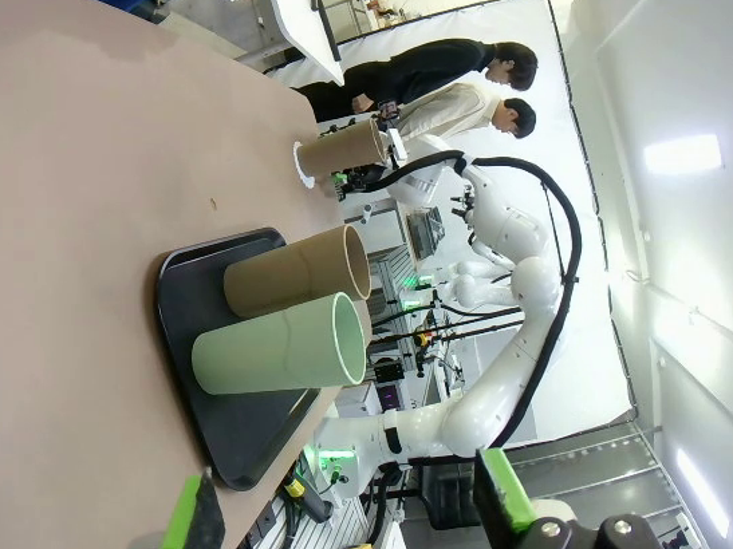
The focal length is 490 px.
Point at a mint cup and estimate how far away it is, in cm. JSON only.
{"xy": [300, 346], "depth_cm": 40.7}
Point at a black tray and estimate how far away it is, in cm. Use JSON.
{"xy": [241, 429], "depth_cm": 52.4}
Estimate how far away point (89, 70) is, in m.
0.380
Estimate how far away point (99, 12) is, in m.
0.396
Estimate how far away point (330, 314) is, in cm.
40.5
